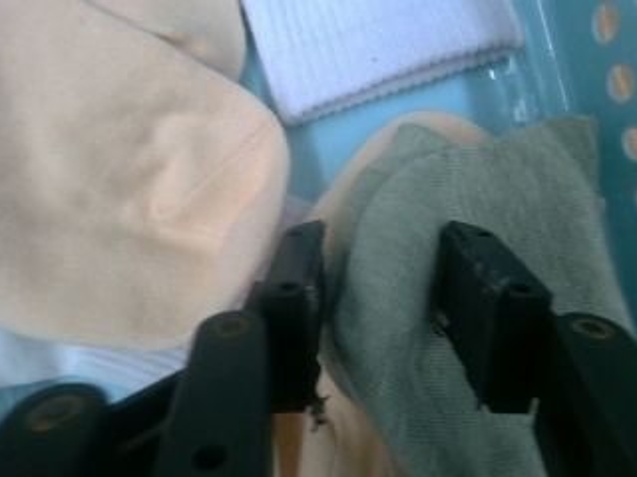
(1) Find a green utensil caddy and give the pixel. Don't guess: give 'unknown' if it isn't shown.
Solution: unknown
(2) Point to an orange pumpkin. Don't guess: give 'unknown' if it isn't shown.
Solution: unknown
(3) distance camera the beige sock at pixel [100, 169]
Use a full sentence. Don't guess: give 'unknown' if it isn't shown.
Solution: From the lens, the beige sock at pixel [100, 169] is about 4.4in away.
